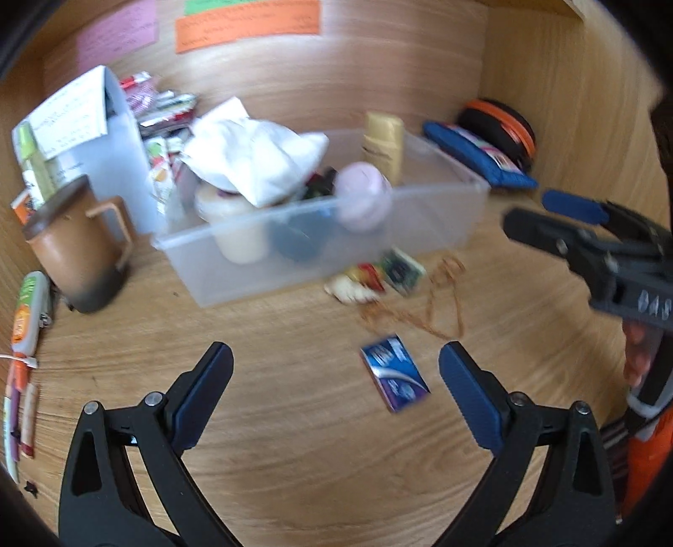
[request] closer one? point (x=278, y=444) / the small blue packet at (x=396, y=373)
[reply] point (x=278, y=444)
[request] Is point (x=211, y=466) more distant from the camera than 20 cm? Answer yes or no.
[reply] no
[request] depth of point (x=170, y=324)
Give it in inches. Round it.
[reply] 7 in
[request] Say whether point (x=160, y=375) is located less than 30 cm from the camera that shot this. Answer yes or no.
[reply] yes
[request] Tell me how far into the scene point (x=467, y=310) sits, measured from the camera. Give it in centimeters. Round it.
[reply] 19 cm
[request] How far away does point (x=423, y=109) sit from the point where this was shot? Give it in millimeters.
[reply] 378 mm
